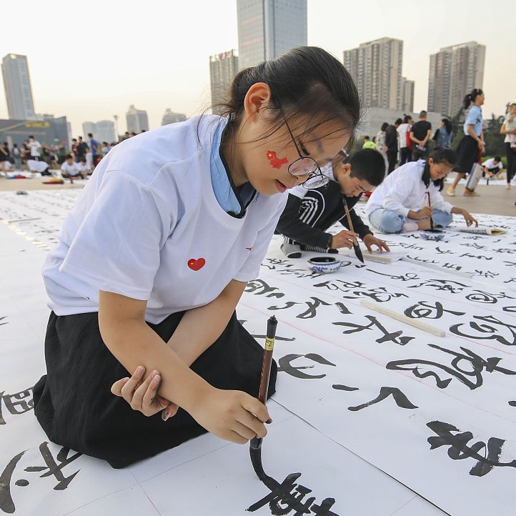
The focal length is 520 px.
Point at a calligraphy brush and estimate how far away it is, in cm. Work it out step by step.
Pixel: (264, 396)
Endpoints: (259, 479), (271, 316)
Span in the image = sqrt((271 - 259)**2 + (479 - 316)**2) = 163 px
Physical span ~ 27.8 cm
Distance = focal length * physical span / span in the image = 520 * 27.8 / 163 = 88.7 cm
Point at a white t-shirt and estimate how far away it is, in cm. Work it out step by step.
Pixel: (157, 229)
Endpoints: (43, 280), (284, 193)
Span in the image = sqrt((284 - 43)**2 + (280 - 193)**2) = 256 px
Physical span ~ 45.2 cm
Distance = focal length * physical span / span in the image = 520 * 45.2 / 256 = 91.8 cm
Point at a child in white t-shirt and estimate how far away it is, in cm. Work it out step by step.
Pixel: (180, 266)
Endpoints: (81, 451), (300, 50)
Span in the image = sqrt((300 - 81)**2 + (451 - 50)**2) = 457 px
Physical span ~ 82.9 cm
Distance = focal length * physical span / span in the image = 520 * 82.9 / 457 = 94.3 cm
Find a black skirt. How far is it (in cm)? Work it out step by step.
Pixel: (111, 415)
Endpoints: (34, 402), (276, 369)
Span in the image = sqrt((276 - 34)**2 + (402 - 369)**2) = 244 px
Physical span ~ 48.5 cm
Distance = focal length * physical span / span in the image = 520 * 48.5 / 244 = 103.4 cm
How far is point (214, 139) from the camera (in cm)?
95.9
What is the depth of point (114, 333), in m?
0.874
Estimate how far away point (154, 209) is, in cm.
86.4
